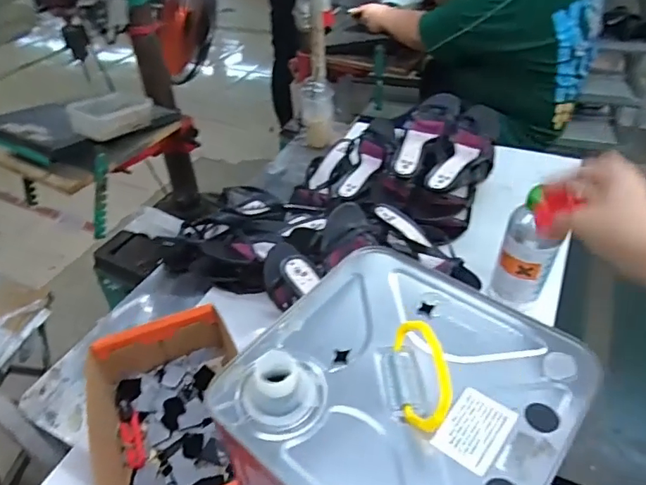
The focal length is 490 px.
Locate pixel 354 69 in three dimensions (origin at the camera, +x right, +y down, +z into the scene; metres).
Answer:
(0.109, -0.601, 1.747)

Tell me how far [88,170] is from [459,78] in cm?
105.7

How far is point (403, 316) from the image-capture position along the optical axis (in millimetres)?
447

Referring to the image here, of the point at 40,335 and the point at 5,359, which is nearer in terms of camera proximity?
the point at 5,359

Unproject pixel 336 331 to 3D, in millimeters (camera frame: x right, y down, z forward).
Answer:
(12, 79, 438)

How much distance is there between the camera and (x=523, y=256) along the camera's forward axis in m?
0.831

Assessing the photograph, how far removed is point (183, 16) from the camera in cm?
175.0

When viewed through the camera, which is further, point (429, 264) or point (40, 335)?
point (40, 335)

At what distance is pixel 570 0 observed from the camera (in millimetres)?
1230

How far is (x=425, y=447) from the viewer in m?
0.360

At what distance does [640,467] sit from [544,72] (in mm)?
983

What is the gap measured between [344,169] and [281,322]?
76.5 cm

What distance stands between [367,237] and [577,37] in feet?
2.905

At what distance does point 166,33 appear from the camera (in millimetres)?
1727

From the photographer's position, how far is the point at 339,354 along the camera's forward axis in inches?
16.57

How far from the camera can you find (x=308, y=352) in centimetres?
42.1

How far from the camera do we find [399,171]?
102.3cm

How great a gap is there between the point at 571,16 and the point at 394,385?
1.203 m

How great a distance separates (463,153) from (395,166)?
13.9 centimetres

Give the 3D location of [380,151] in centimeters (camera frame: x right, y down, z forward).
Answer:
(13.2, -20.9, 115.9)

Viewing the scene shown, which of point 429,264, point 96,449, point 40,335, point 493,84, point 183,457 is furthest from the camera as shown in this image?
point 493,84

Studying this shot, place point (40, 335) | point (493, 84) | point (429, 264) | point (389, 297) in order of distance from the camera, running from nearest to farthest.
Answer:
point (389, 297)
point (429, 264)
point (40, 335)
point (493, 84)

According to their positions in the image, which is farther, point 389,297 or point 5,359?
point 5,359
